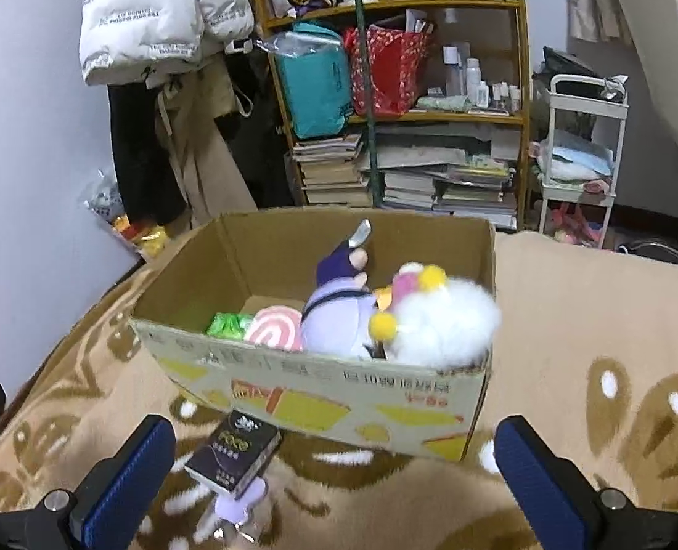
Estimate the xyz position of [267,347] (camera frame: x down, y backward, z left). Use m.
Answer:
(0.040, -0.204, 0.039)

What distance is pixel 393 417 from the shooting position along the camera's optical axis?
0.708 ft

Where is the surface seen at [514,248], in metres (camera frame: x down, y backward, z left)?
(-0.036, -0.431, -0.215)

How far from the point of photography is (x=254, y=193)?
4.001ft

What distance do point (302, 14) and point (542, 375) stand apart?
39.76 inches

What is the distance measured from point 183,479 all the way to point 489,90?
1118 millimetres

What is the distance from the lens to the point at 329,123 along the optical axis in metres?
1.002

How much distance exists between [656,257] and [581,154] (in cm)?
50.1

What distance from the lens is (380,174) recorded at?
1.098m

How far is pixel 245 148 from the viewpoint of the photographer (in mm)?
1172

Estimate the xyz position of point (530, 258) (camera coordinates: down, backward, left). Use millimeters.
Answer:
(-23, -411, -227)

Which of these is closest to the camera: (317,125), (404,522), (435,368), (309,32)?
(435,368)

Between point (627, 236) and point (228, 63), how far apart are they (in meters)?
1.431

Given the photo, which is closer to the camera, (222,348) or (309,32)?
(222,348)

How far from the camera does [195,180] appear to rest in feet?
3.604

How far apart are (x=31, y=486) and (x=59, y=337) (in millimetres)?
976

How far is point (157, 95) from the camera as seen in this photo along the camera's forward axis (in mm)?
895

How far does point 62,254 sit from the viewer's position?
984 mm

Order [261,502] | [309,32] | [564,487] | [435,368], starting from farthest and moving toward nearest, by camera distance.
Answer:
[309,32], [261,502], [435,368], [564,487]

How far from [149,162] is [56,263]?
45.1 centimetres

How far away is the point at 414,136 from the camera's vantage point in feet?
3.476

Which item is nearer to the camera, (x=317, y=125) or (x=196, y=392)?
(x=196, y=392)

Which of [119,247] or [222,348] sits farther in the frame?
[119,247]
